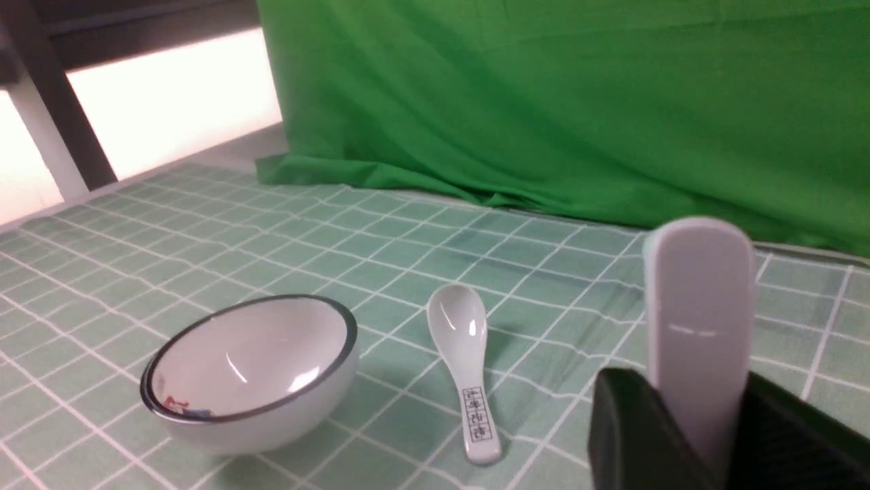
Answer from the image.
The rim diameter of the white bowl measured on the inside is 10.3 centimeters.
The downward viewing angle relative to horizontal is 26 deg.
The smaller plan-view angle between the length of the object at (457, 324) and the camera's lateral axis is 80 deg.
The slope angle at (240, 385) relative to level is 25 deg.
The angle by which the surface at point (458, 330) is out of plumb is 66 deg.
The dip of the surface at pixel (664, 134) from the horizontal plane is 84 deg.
